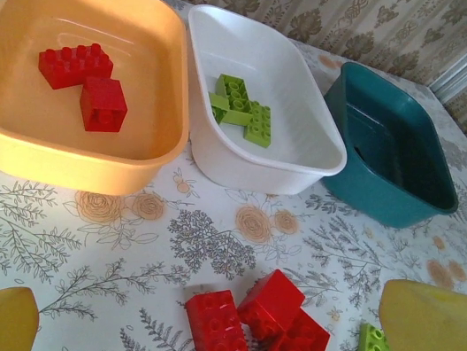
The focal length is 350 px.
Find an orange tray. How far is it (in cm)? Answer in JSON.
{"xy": [55, 5], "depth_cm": 36.7}
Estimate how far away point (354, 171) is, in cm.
37.3
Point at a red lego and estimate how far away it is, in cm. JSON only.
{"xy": [65, 67], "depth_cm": 32.4}
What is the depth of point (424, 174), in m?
0.462
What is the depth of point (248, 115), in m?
0.395
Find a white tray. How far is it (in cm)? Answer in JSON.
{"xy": [230, 43], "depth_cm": 46.6}
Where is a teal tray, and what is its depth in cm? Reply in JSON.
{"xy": [376, 134], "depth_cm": 55.2}
